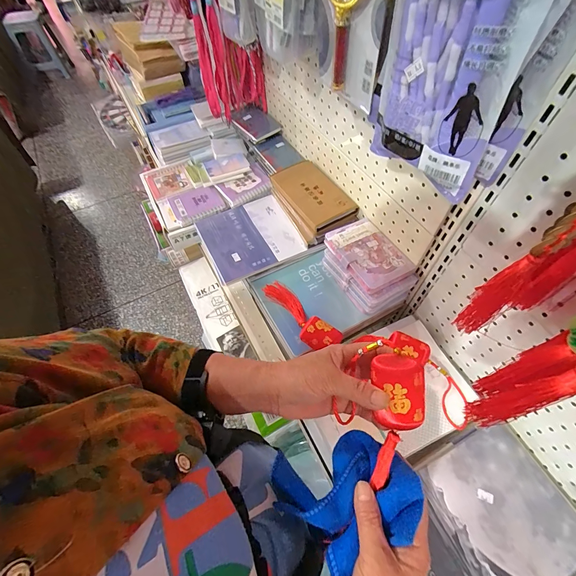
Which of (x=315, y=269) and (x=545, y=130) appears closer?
(x=545, y=130)

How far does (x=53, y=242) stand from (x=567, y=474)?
6.776 ft

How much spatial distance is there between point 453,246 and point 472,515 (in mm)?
378

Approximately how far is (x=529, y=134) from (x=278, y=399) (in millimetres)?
365

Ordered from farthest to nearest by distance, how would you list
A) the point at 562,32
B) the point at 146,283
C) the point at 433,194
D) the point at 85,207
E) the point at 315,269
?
the point at 85,207, the point at 146,283, the point at 315,269, the point at 433,194, the point at 562,32

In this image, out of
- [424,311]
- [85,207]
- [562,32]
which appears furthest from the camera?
[85,207]

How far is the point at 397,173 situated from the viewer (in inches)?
18.91

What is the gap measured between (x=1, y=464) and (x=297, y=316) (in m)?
0.433

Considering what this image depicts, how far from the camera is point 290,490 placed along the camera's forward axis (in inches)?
12.58

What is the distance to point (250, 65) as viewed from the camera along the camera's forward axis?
2.223ft

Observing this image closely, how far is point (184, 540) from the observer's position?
20.6 centimetres

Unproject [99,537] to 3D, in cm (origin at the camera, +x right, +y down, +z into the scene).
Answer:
(-10.5, 14.0, 17.1)

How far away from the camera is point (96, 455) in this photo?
0.198 m

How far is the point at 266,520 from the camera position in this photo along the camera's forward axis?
29.6 cm

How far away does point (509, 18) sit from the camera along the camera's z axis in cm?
21.4

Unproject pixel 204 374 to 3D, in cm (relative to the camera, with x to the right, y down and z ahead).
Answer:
(-9.3, 9.6, 34.0)

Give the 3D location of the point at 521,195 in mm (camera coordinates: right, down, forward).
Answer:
(252, -100, 331)

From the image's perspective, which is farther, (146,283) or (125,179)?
(125,179)

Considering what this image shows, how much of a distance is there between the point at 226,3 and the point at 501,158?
0.499 m

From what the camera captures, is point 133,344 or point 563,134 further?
point 133,344

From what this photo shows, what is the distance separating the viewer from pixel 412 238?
0.517 m

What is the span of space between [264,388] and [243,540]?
12.2cm

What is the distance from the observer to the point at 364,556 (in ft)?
0.843
